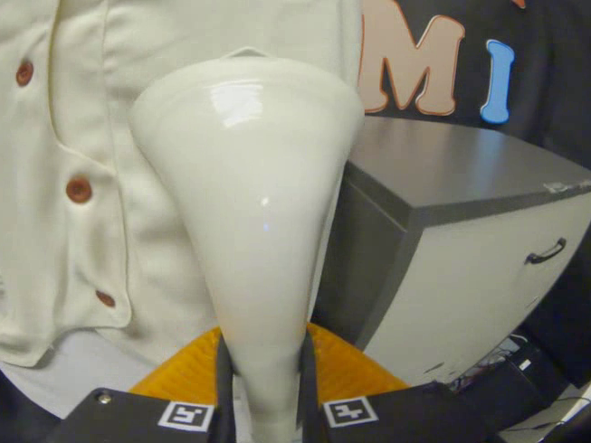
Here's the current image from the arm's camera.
Prompt: Compared to the surface at (34,137), how much farther from the lens is the surface at (337,268)?
Response: Depth-wise, the surface at (337,268) exceeds the surface at (34,137) by 12.0 centimeters.

Prompt: What's the z-distance of the surface at (398,97) from the camera?
Response: The surface at (398,97) is at a depth of 56.5 centimeters.

Prompt: does the surface at (340,63) sit closer to the lens than the surface at (487,125) does
Return a boolean.
Response: true

Prompt: Give me the depth of the surface at (220,5).
Response: From the look of it, the surface at (220,5) is 10.7 centimeters from the camera.

Prompt: Is the surface at (200,99) less than 5 centimeters from the camera? Return a boolean.
Response: false

Prompt: Estimate, in the real 3D scene, the distance from the surface at (340,63) to the surface at (200,99).
Response: The straight-line distance between the surface at (340,63) and the surface at (200,99) is 8.6 centimeters.

Prompt: If you stretched a string from the surface at (220,5) straight to the surface at (337,268), how long would it be?
Response: Going straight from the surface at (220,5) to the surface at (337,268) covers 21.7 centimeters.

